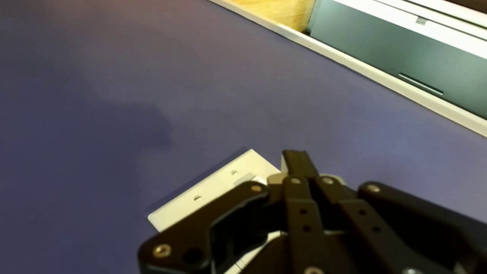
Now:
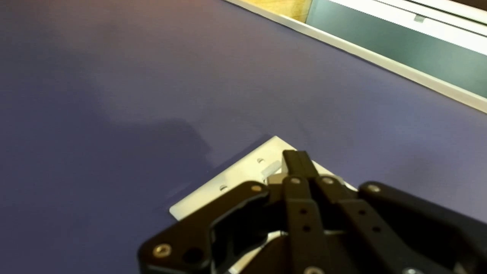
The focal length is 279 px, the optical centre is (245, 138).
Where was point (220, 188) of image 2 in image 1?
[194, 199]
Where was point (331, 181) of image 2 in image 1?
on the gripper
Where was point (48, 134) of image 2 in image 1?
[46, 145]
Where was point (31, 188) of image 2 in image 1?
[29, 195]
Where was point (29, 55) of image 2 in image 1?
[31, 66]
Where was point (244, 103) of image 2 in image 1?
[227, 115]
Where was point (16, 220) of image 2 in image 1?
[16, 223]
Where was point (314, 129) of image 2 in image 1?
[290, 141]
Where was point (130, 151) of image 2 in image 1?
[118, 161]
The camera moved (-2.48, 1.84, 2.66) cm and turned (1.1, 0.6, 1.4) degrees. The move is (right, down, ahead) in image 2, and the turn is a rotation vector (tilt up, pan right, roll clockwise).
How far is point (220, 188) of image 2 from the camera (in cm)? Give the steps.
Match in image 1: (194, 199)
Lens distortion: small
With the camera's turn undone = (194, 199) rotated by (-1.1, -0.6, -1.4) degrees = (192, 206)
Parallax in x = 192 - 220 = -28 px
Pixels from centre = 192 - 245 = -53 px
Depth = (focal length · move right - pixels from centre · move ahead) / parallax = (279 · (-2.48) - (-53) · 2.66) / (-28) = (-691.92 - (-140.98)) / (-28) = -550.94 / (-28) = 19.7 cm
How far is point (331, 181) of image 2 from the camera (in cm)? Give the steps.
Match in image 1: it moves with the camera, so can't triangulate
Depth ≈ 12.7 cm
